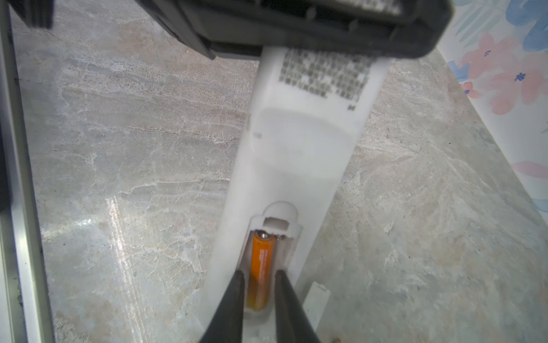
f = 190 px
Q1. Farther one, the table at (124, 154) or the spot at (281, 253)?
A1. The table at (124, 154)

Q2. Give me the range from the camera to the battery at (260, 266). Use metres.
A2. 0.090 m

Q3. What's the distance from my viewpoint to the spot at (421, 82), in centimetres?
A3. 37.3 cm

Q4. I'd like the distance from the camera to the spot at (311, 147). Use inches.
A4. 3.0 in

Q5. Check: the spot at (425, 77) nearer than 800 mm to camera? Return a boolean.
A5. True

